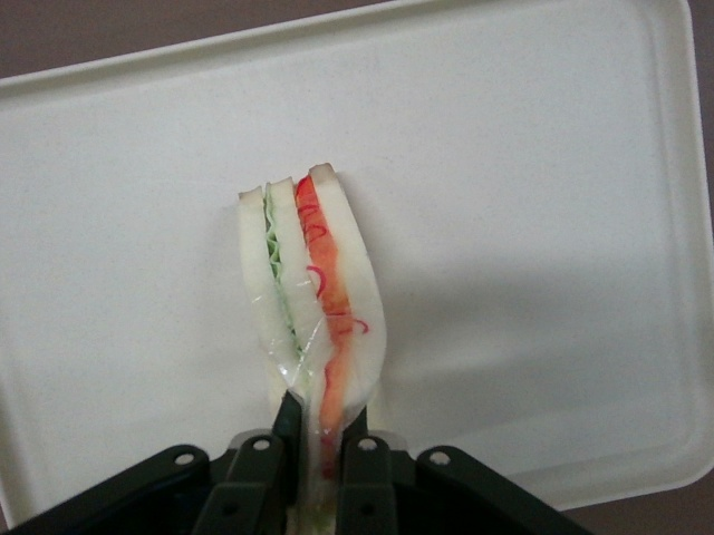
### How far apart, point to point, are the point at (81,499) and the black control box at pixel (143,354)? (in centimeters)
I don't see any black control box in this image.

### Give the pixel coordinates of the wrapped sandwich.
(311,300)

### What depth does the camera see the point at (536,293) at? (in centimeters)
22.5 centimetres.

### Please estimate how far the point at (79,340) lies from the point at (447,214). (in centimeters)
It's about 20.1 centimetres.

